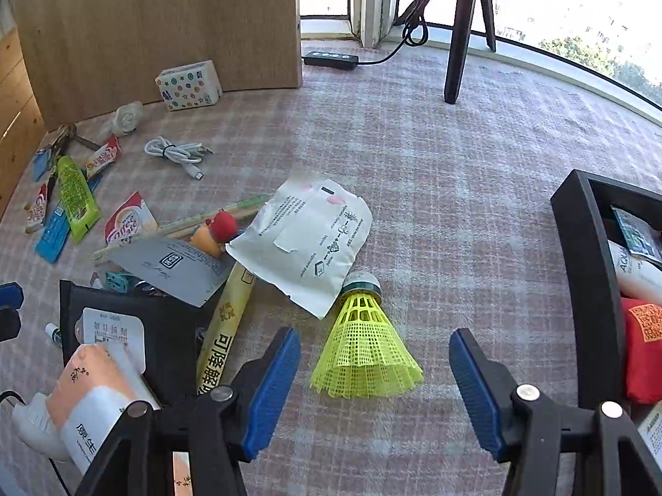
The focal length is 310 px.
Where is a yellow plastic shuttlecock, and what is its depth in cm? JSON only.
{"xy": [365, 350], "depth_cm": 15.1}
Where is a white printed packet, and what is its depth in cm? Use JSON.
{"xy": [308, 239], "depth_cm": 19.0}
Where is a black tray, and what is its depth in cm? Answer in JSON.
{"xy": [591, 270], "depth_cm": 19.3}
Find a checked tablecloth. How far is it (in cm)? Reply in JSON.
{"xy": [473, 169], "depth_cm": 26.3}
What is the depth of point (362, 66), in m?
0.329
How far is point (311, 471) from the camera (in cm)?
15.6
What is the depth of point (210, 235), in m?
0.201
